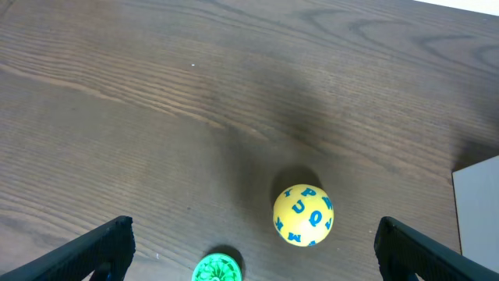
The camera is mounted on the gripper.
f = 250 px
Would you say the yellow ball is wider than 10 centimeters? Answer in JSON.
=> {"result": false}
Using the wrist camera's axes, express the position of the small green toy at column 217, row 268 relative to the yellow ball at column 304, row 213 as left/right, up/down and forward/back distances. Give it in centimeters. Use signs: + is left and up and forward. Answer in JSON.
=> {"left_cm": 8.8, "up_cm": -6.3, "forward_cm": 1.5}
